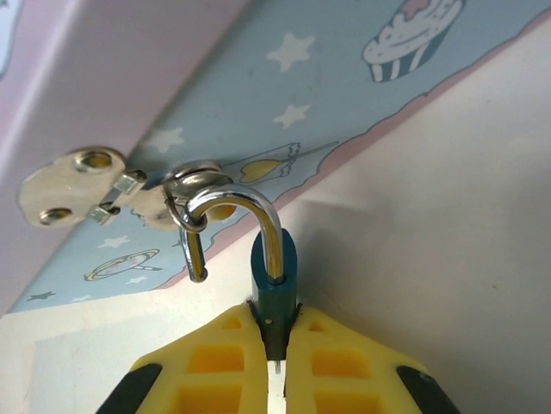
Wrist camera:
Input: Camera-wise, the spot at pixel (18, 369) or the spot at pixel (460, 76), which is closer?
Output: spot at pixel (460, 76)
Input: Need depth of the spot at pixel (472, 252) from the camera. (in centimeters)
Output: 7.4
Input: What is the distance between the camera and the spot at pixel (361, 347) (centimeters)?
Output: 7.1
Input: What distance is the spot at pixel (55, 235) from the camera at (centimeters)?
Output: 7.4
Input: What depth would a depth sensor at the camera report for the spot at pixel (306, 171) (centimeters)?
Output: 9.2
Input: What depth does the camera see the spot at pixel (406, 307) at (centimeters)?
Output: 8.3
